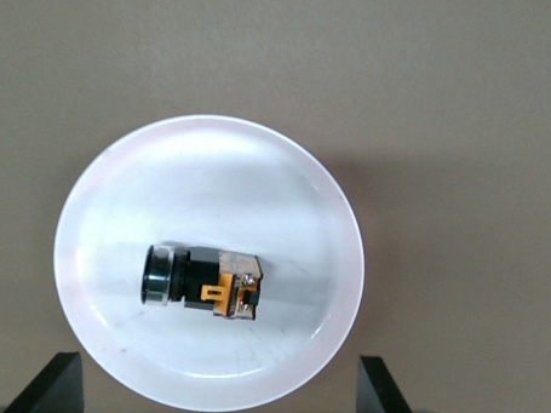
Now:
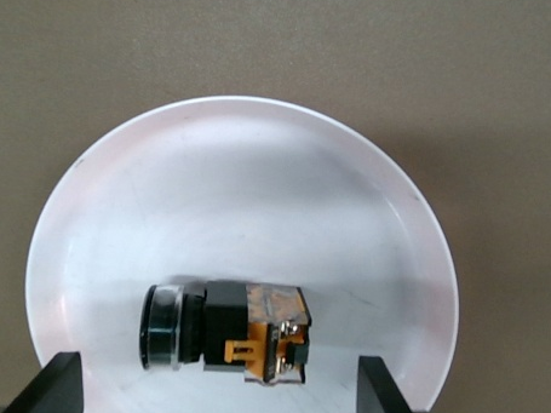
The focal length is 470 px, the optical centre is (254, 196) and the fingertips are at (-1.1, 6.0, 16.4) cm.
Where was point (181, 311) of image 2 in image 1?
[172, 264]
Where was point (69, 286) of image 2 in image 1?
[85, 244]
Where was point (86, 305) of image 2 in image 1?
[96, 259]
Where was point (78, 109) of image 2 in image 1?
[105, 113]
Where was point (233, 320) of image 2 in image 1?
[208, 271]
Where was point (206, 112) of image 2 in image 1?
[201, 125]
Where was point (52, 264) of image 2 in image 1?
[75, 227]
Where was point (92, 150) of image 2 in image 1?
[116, 145]
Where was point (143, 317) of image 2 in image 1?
[145, 265]
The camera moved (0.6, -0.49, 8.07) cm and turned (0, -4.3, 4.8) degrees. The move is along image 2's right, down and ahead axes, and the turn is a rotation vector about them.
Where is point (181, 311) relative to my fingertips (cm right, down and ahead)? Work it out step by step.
Match in image 1: (172, 264)
Lens distortion: small
Without the rotation = (172, 264) rotated by (0, 4.3, -4.8) degrees = (214, 268)
Shift in y = 268 − 311 = -43 px
Pixels from centre = 268 − 196 = 72 px
Depth = (focal length × move down − pixels from centre × move ahead) ÷ shift = (470 × (-0.49) − 72 × 8.07) ÷ (-43) = (-230.3 − 581.04) ÷ (-43) = -811.34 ÷ (-43) = 18.9 cm
Right of the camera = (x − centre x) × depth ÷ focal length = (181 − 254) × 18.9 ÷ 470 = -2.9 cm
Down from the camera = (y − centre y) × depth ÷ focal length = (311 − 196) × 18.9 ÷ 470 = 4.6 cm
Offset = (right, down, depth) − fingertips = (-2.9, 4.6, 18.9) − (-1.1, 6.0, 16.4) = (-1.8, -1.4, 2.5) cm
Would the fingertips close on that exact spot? no
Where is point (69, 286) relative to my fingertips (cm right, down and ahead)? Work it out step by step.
Match in image 1: (85, 244)
Lens distortion: small
Without the rotation = (85, 244) rotated by (0, 4.3, -4.8) degrees = (128, 255)
Shift in x = 128 − 69 = 59 px
Pixels from centre = 128 − 254 = -126 px
Depth = (focal length × move right − pixels from centre × move ahead) ÷ shift = (470 × 0.6 − (-126) × 8.07) ÷ 59 = (282 − (-1016.82)) ÷ 59 = 1298.82 ÷ 59 = 22.0 cm
Right of the camera = (x − centre x) × depth ÷ focal length = (69 − 254) × 22.0 ÷ 470 = -8.7 cm
Down from the camera = (y − centre y) × depth ÷ focal length = (286 − 196) × 22.0 ÷ 470 = 4.2 cm
Offset = (right, down, depth) − fingertips = (-8.7, 4.2, 22.0) − (-1.1, 6.0, 16.4) = (-7.6, -1.8, 5.6) cm
Would the fingertips close on that exact spot? no
